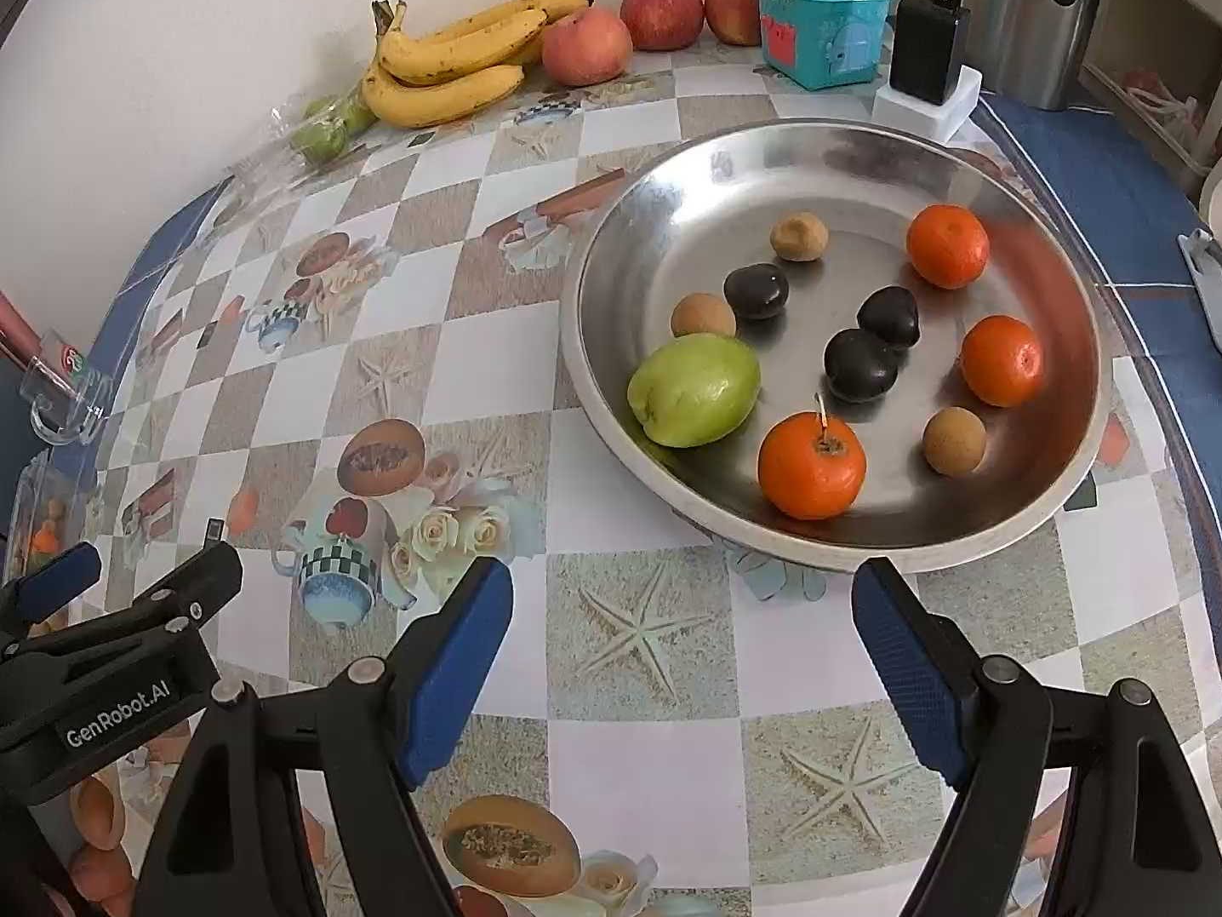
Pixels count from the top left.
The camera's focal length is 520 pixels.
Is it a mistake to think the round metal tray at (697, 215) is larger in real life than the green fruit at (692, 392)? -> no
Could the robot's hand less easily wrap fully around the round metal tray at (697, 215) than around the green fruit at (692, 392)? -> yes
